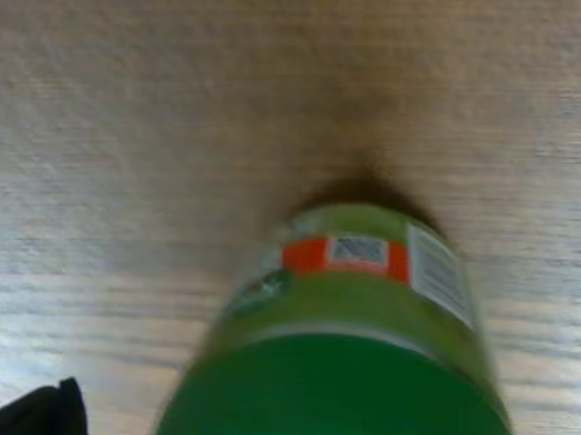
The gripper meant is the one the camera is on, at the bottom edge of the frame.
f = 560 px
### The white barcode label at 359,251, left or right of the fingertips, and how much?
Maybe 0.5 centimeters right.

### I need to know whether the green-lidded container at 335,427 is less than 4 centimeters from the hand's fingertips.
yes

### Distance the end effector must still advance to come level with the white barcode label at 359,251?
The white barcode label at 359,251 is 3.0 centimeters ahead.

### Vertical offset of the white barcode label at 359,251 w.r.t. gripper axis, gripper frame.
Move 1.7 centimeters up.

